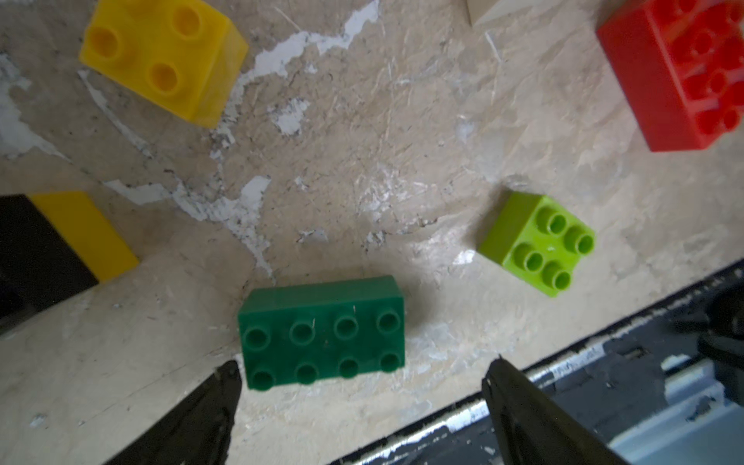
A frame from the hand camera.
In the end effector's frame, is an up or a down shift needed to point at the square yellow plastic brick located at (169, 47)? up
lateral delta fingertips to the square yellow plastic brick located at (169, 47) 5.9 cm to the left
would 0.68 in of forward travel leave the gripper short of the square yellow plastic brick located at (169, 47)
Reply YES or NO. YES
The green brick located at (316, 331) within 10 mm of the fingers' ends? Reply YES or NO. NO
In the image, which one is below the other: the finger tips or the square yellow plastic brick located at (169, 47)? the finger tips
